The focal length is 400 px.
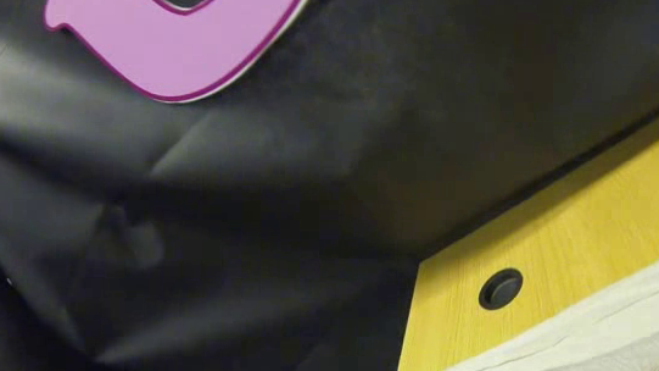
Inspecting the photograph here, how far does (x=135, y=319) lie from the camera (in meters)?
0.498

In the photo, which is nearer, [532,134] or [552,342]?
[552,342]

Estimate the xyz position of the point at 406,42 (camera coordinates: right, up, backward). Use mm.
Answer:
(60, 143, -317)

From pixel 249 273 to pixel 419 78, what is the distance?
1.063 ft

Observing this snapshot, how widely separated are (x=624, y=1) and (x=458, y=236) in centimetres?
35.0

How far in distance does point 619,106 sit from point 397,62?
23.6 centimetres

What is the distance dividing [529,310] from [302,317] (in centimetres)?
31.6

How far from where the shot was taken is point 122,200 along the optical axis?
419 mm

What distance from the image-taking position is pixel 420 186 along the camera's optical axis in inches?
15.72

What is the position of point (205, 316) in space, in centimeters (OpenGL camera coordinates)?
(-18.1, -19.5, -49.5)

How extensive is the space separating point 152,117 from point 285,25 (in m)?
0.168

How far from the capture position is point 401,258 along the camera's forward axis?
0.464 metres

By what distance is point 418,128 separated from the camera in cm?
36.1

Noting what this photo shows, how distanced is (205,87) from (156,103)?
2.36 inches

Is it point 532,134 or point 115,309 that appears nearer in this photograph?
point 532,134

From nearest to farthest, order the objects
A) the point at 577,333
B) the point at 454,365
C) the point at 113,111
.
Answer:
the point at 577,333, the point at 454,365, the point at 113,111

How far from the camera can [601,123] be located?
0.329 meters

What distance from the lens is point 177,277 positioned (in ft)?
1.545

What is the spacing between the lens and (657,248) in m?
0.205

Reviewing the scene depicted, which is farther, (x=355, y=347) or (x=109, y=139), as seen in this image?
(x=355, y=347)

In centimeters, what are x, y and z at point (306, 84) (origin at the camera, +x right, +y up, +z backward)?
(-2.5, 10.3, -34.7)

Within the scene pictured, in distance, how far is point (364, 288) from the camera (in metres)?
0.486

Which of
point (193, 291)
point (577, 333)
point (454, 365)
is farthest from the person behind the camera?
point (193, 291)
